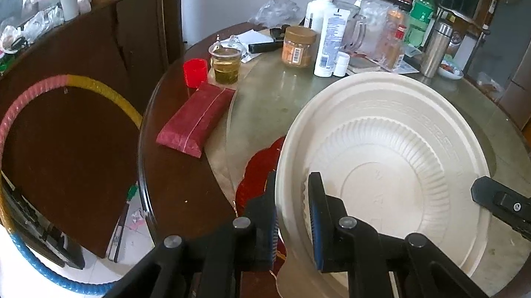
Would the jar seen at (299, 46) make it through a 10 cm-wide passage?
yes
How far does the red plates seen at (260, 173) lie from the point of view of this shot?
22.7 cm
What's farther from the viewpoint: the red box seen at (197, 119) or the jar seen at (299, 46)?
the jar
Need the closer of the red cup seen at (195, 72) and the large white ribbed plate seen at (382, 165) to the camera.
the large white ribbed plate
